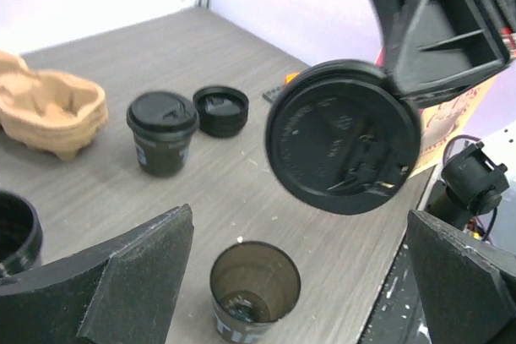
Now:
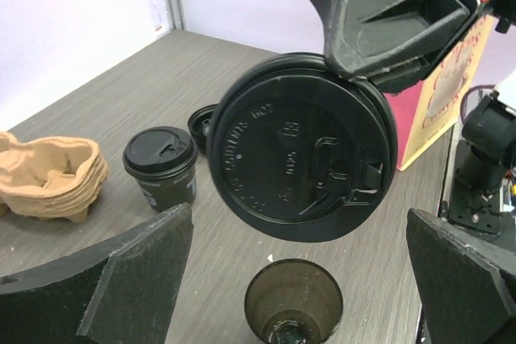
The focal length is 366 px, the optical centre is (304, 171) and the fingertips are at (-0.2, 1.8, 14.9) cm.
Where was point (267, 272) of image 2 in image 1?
[237, 249]
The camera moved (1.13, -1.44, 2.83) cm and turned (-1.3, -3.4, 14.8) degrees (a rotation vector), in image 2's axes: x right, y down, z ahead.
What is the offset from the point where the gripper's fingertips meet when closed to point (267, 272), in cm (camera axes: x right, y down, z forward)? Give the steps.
Same point in image 1: (237, 249)
Lens distortion: small
Corrected for the turn = (237, 249) rotated by (1.3, 3.4, -14.8) degrees = (280, 251)
Parallax in y = 251 - 272 = -21 px
Pixels from centre = 251 - 171 = 80 px
Depth = (focal length × move down - pixels from centre × move ahead) / parallax = (366 × (-1.44) - 80 × 2.83) / (-21) = (-527.04 - 226.4) / (-21) = -753.44 / (-21) = 35.9 cm
Right of the camera = (x - centre x) × depth / focal length = (267 - 304) × 35.9 / 366 = -3.6 cm
Down from the camera = (y - centre y) × depth / focal length = (272 - 171) × 35.9 / 366 = 9.9 cm
From the fingertips = (right, down, depth) - fingertips = (-3.6, 9.9, 35.9) - (-0.2, 1.8, 14.9) = (-3.4, 8.1, 21.0) cm
Between the fingers? no
